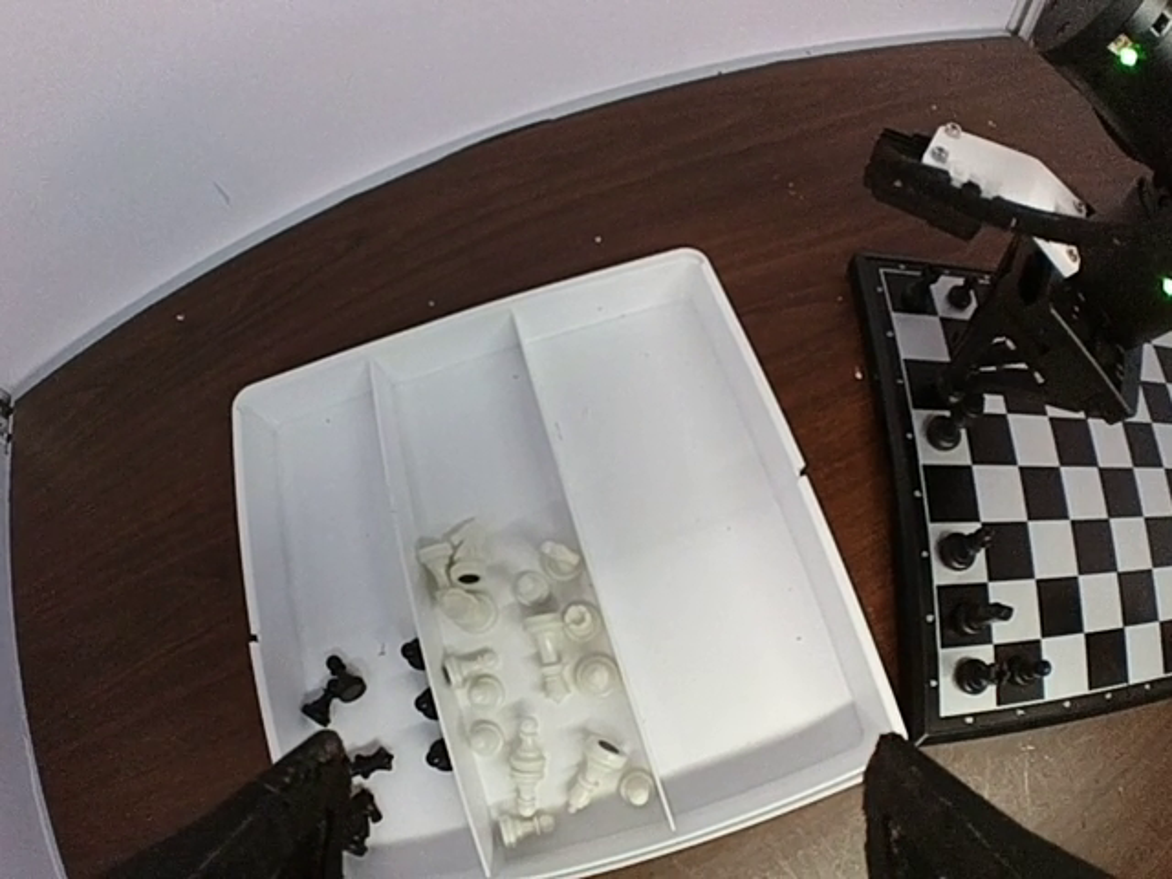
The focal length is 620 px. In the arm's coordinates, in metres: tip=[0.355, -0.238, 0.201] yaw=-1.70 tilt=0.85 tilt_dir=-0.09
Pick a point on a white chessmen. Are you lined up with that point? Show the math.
White chessmen: pixel (605, 760)
Going straight down, the gripper lands at: (625, 740)
Gap right in the picture ~ -0.008 m
Gap up in the picture ~ -0.009 m
Picture right, in the arm's axes = (cos(yaw), sin(yaw)) = (cos(-1.70), sin(-1.70)) = (-0.129, -0.992)
Picture up, in the arm's axes = (-sin(yaw), cos(yaw)) = (0.992, -0.129)
Move = gap right * picture right + gap up * picture up = -0.008 * (-0.129, -0.992) + (-0.009) * (0.992, -0.129) = (-0.008, 0.009) m
Target = tip + move = (0.355, -0.238) + (-0.008, 0.009) = (0.347, -0.229) m
Distance to move = sqrt((-0.008)**2 + 0.009**2) = 0.012 m
Lined up (within 0.02 m)? 0.012 < 0.02, so yes
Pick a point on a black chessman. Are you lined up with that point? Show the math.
Black chessman: pixel (343, 685)
Going straight down, the gripper lands at: (625, 740)
Gap right in the picture ~ -0.135 m
Gap up in the picture ~ 0.018 m
Picture right, in the arm's axes = (cos(yaw), sin(yaw)) = (cos(-1.70), sin(-1.70)) = (-0.129, -0.992)
Picture up, in the arm's axes = (-sin(yaw), cos(yaw)) = (0.992, -0.129)
Move = gap right * picture right + gap up * picture up = -0.135 * (-0.129, -0.992) + 0.018 * (0.992, -0.129) = (0.035, 0.132) m
Target = tip + move = (0.355, -0.238) + (0.035, 0.132) = (0.390, -0.106) m
Distance to move = sqrt(0.035**2 + 0.132**2) = 0.137 m
Lined up (within 0.02 m)? 0.137 >= 0.02, so no
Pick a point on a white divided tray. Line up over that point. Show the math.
White divided tray: pixel (596, 412)
Going straight down, the gripper lands at: (625, 740)
Gap right in the picture ~ -0.014 m
Gap up in the picture ~ 0.165 m
Picture right, in the arm's axes = (cos(yaw), sin(yaw)) = (cos(-1.70), sin(-1.70)) = (-0.129, -0.992)
Picture up, in the arm's axes = (-sin(yaw), cos(yaw)) = (0.992, -0.129)
Move = gap right * picture right + gap up * picture up = -0.014 * (-0.129, -0.992) + 0.165 * (0.992, -0.129) = (0.165, -0.007) m
Target = tip + move = (0.355, -0.238) + (0.165, -0.007) = (0.520, -0.245) m
Distance to move = sqrt(0.165**2 + (-0.007)**2) = 0.165 m
Lined up before moving (within 0.02 m)? 0.165 >= 0.02, so no
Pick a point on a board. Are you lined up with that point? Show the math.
Board: pixel (1068, 489)
Going straight down, the gripper lands at: (625, 740)
Gap right in the picture ~ 0.252 m
Gap up in the picture ~ 0.109 m
Picture right, in the arm's axes = (cos(yaw), sin(yaw)) = (cos(-1.70), sin(-1.70)) = (-0.129, -0.992)
Picture up, in the arm's axes = (-sin(yaw), cos(yaw)) = (0.992, -0.129)
Move = gap right * picture right + gap up * picture up = 0.252 * (-0.129, -0.992) + 0.109 * (0.992, -0.129) = (0.076, -0.264) m
Target = tip + move = (0.355, -0.238) + (0.076, -0.264) = (0.431, -0.502) m
Distance to move = sqrt(0.076**2 + (-0.264)**2) = 0.275 m
Lined up (within 0.02 m)? 0.275 >= 0.02, so no
